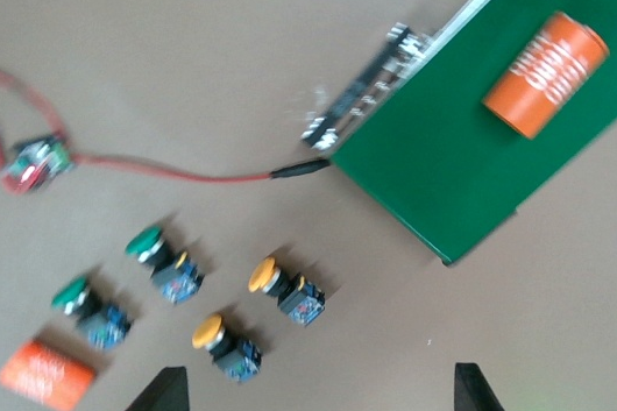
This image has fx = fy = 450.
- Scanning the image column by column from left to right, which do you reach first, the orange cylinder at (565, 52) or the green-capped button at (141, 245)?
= the green-capped button
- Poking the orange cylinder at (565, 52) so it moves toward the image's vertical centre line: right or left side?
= right
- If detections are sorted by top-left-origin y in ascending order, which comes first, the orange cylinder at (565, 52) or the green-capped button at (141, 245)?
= the orange cylinder
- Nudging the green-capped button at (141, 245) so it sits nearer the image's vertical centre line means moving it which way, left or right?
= right
